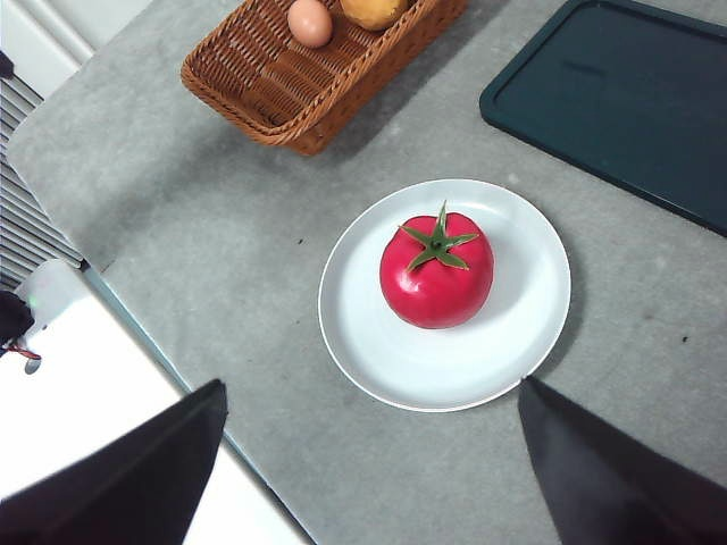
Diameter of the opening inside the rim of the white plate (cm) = 18
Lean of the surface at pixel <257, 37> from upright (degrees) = 13
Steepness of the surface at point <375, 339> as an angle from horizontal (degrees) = 3
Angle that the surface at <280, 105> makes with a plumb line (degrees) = 89
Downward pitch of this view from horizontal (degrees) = 57
